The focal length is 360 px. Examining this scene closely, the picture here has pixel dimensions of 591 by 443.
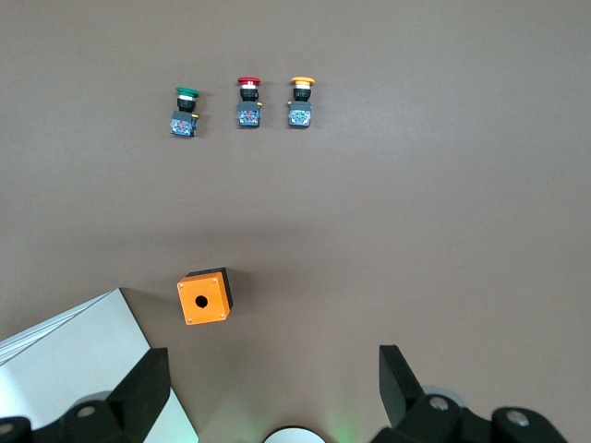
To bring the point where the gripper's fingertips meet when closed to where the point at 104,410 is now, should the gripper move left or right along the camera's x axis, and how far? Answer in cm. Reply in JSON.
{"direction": "left", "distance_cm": 4.6}

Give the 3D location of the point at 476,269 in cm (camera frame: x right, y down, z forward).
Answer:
(32.7, 8.4, 64.8)

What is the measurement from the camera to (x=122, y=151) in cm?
63.9

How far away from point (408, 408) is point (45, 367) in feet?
1.66

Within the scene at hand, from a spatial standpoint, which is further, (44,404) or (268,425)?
(268,425)

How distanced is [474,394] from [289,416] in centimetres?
36.5

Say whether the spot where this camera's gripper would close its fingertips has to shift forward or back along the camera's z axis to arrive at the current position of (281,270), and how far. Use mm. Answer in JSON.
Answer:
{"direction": "forward", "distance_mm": 499}

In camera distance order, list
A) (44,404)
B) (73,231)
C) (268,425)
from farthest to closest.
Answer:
1. (268,425)
2. (73,231)
3. (44,404)

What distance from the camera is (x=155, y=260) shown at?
0.67 metres

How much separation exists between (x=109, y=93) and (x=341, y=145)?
1.367 feet

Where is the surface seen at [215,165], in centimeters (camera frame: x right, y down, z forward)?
(-14.6, -10.2, 63.6)

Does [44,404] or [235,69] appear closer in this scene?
[44,404]

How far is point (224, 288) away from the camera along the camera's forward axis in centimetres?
63.9

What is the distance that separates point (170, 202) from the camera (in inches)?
25.60

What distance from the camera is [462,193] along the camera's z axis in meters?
0.63

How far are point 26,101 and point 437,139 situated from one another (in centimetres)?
72.7

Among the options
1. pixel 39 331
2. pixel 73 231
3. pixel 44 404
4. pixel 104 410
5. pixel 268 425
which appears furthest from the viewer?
pixel 268 425

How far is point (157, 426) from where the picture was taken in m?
0.62

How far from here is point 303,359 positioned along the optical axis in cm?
69.1

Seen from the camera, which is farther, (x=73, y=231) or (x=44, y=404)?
(x=73, y=231)

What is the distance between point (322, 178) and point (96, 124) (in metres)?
0.41

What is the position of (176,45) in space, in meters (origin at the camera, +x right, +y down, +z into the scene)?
(-0.206, -0.303, 0.605)

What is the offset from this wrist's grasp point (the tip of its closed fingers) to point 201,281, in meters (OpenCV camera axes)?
(-0.152, 0.039, 0.444)

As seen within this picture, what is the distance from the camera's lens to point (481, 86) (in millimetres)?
596

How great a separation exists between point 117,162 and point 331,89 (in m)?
0.40

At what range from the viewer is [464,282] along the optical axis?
2.142 feet

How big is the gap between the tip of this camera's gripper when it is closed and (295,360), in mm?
567
